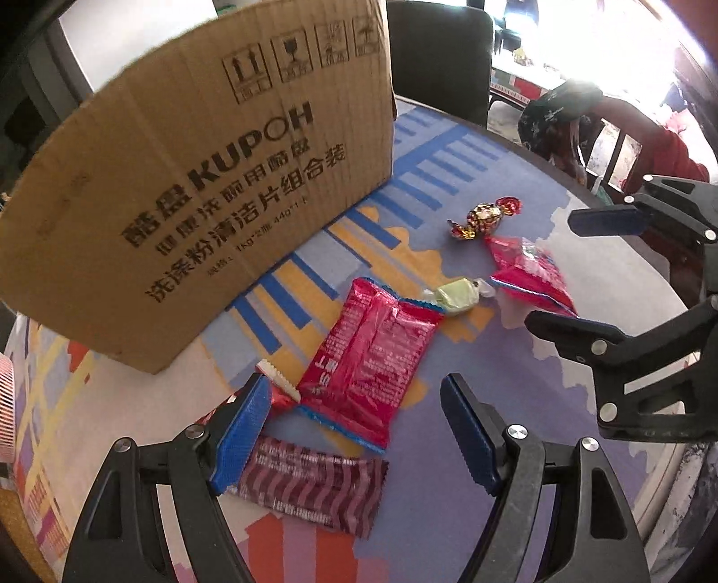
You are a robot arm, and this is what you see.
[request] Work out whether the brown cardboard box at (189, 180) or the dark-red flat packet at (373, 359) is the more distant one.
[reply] the dark-red flat packet
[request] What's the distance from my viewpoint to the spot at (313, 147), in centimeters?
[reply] 12.7 cm
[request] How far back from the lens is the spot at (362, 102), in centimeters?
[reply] 12.3 cm
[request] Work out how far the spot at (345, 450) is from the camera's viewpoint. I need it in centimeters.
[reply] 12.9 cm
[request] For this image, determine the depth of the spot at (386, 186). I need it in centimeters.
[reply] 20.1 cm
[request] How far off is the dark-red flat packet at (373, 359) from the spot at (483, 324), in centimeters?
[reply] 7.0 cm
